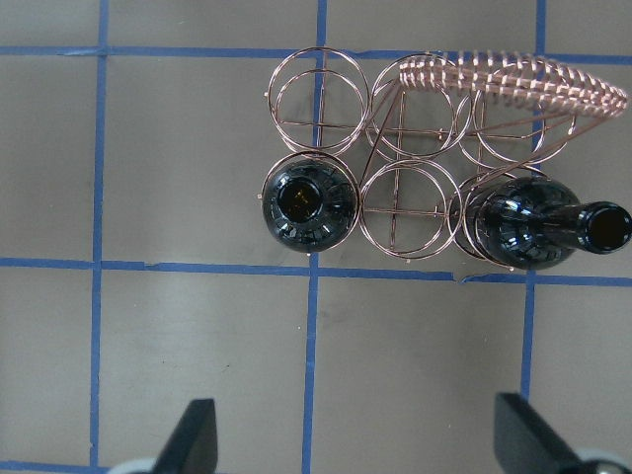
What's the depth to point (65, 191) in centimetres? 51.3
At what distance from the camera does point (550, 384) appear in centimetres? 50.2
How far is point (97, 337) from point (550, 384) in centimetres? 51.1
